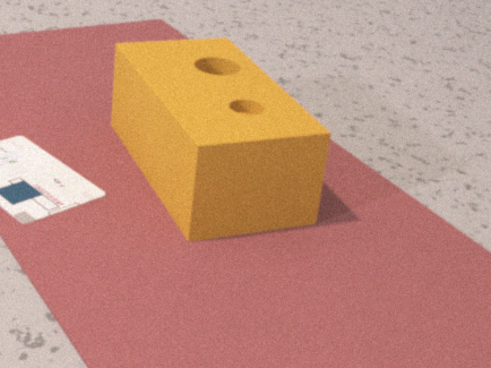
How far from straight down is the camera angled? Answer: roughly 61 degrees
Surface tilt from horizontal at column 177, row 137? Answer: roughly 90 degrees
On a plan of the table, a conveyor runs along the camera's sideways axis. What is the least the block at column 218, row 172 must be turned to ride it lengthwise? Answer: roughly 66 degrees
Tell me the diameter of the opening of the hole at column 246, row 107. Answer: roughly 2 cm
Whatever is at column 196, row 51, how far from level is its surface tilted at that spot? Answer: roughly 0 degrees
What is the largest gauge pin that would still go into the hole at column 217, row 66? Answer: roughly 3 cm
